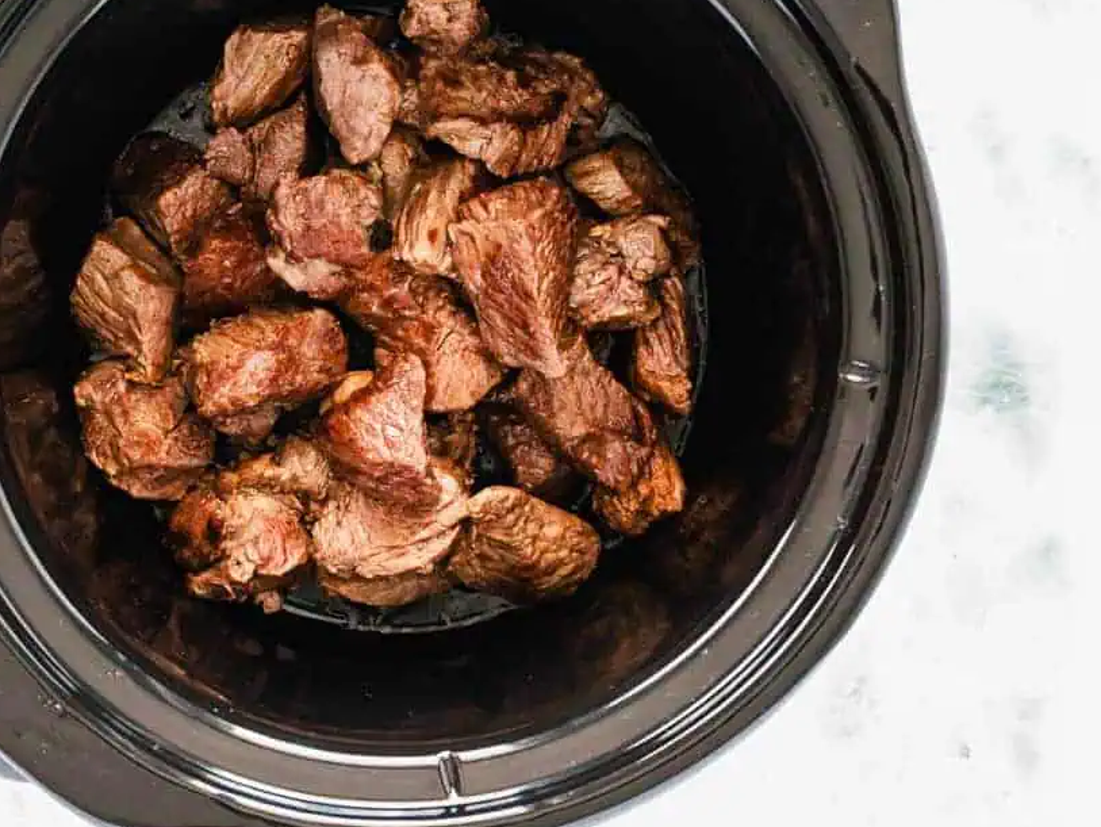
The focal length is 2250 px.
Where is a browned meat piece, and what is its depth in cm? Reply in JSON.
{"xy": [518, 271], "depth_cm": 63.8}
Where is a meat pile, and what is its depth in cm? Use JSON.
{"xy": [391, 317], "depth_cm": 66.3}
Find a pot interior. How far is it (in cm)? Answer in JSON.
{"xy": [743, 306], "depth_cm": 67.2}
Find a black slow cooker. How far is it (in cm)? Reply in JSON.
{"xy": [785, 313], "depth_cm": 64.0}
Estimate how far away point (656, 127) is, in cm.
69.3
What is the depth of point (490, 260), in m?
0.64
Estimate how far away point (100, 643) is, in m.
0.60
